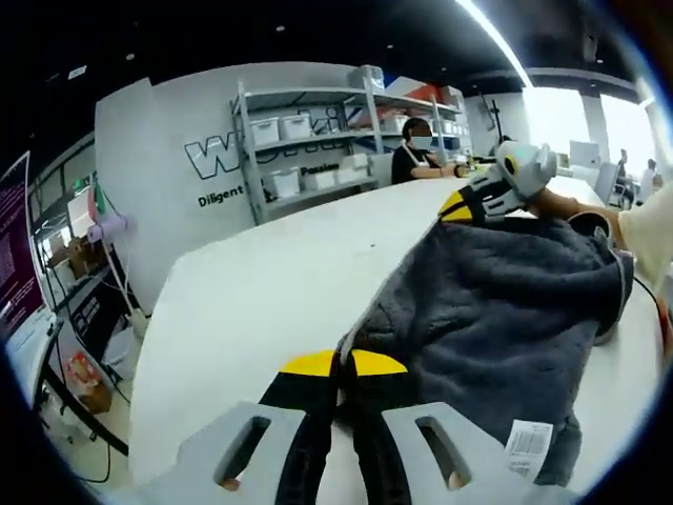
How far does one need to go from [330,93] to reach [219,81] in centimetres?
139.9

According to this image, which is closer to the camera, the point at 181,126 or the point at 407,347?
the point at 407,347

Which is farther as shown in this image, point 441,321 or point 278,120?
point 278,120

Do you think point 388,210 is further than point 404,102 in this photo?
No

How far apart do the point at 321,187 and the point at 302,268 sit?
205.1cm

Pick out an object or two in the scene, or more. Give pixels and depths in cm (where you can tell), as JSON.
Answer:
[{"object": "person", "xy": [412, 158], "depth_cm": 149.1}, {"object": "desk stand shelves", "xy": [315, 137], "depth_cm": 201.4}, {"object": "grey towel", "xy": [505, 316]}, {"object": "white tag", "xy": [524, 448]}, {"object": "white desk", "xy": [263, 305], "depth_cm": 31.6}]

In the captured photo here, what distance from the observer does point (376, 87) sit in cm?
237.2

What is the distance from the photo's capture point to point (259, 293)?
1.163 feet

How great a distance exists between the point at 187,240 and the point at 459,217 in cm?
256.1

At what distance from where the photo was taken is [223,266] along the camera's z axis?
0.515 meters

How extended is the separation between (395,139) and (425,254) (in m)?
3.738

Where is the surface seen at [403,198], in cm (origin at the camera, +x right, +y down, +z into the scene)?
(25.3, -21.7, 85.6)

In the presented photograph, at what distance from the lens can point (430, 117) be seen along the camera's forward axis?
3.744 meters

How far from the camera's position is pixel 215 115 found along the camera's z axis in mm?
1903

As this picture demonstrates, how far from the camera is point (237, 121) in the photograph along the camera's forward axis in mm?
2057

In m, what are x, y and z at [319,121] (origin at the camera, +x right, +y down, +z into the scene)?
(-0.290, -1.778, 2.658)

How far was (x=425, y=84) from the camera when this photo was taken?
147.36 inches

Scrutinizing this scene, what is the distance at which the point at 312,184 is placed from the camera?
2368mm
